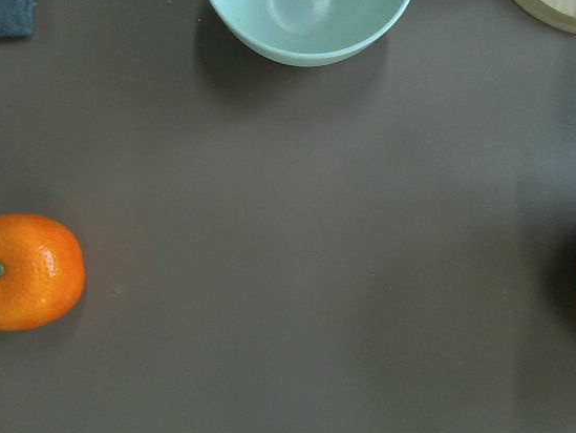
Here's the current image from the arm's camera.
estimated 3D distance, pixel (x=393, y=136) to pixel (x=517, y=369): 17.6 cm.
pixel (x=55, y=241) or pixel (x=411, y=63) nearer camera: Pixel (x=55, y=241).
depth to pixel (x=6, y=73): 33.4 cm.
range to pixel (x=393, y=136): 33.7 cm.
